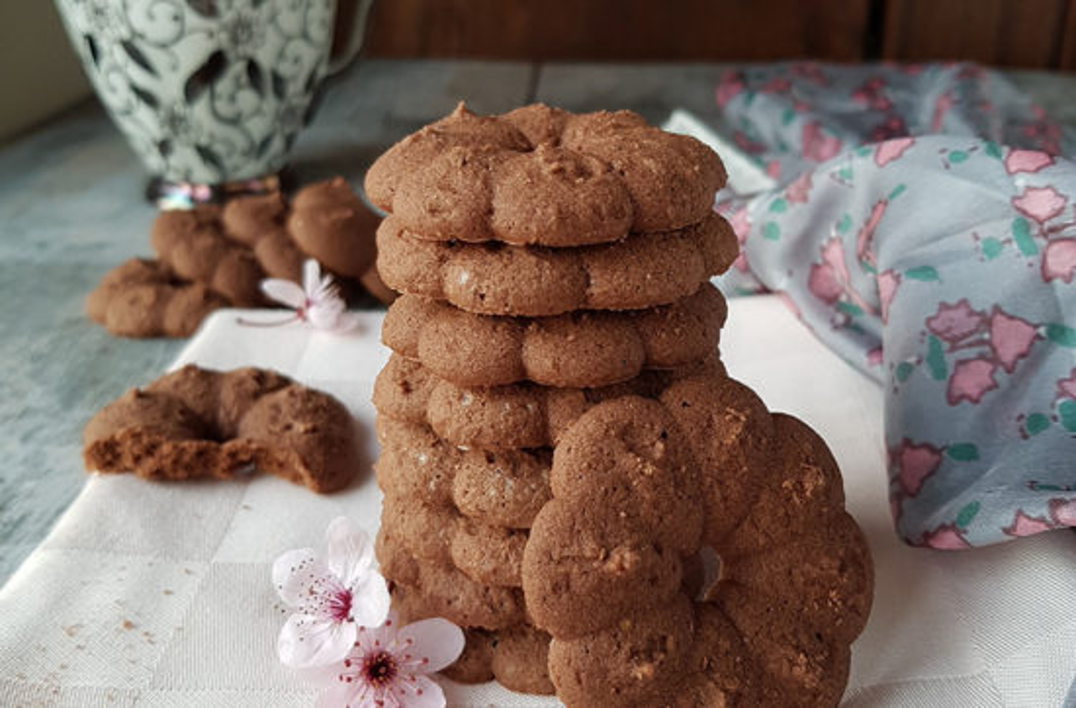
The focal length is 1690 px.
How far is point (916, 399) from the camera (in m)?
0.343
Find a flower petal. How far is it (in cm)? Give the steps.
Position in the image: (313, 640)
Endpoints: (276, 644), (355, 636)
Size in the image = sqrt((355 - 276)**2 + (644 - 636)**2) = 79 px
Actual size ~ 1.4 cm
Depth = focal length * actual size / size in the image = 1690 * 1.4 / 79 = 29.9 cm
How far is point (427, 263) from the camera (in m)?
0.281
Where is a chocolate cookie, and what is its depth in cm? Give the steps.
Position in the image: (558, 268)
Endpoints: (382, 276), (734, 257)
Size in the image = sqrt((734 - 382)**2 + (276 - 257)**2) = 353 px
Actual size ~ 5.8 cm
Depth = focal length * actual size / size in the image = 1690 * 5.8 / 353 = 27.8 cm
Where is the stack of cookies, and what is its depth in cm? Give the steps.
Position in the image: (525, 335)
Endpoints: (454, 675), (595, 118)
Size in the image = sqrt((595 - 454)**2 + (675 - 118)**2) = 575 px
Actual size ~ 9.7 cm
Depth = focal length * actual size / size in the image = 1690 * 9.7 / 575 = 28.5 cm
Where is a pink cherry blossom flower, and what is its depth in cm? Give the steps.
Position in the image: (329, 597)
Endpoints: (302, 665), (355, 527)
Size in the image = sqrt((355 - 302)**2 + (665 - 527)**2) = 148 px
Actual size ~ 2.6 cm
Depth = focal length * actual size / size in the image = 1690 * 2.6 / 148 = 29.7 cm
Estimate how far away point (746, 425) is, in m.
0.285
